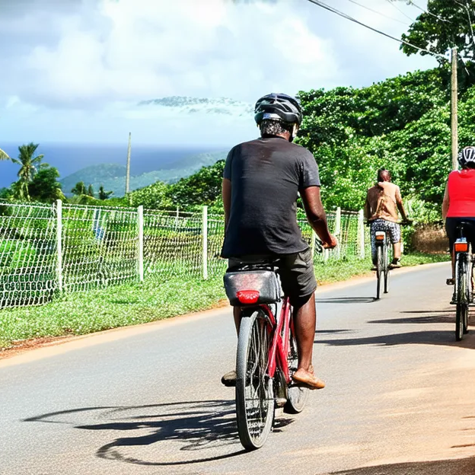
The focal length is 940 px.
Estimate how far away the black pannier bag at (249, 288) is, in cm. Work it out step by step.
Endpoints: (224, 289), (281, 285)
Physical span ≈ 30.1 cm
Span in pixels = √((281 − 224)² + (289 − 285)²) = 57 px
Distance = focal length × physical span / span in pixels = 940 × 30.1 / 57 = 496.4 cm
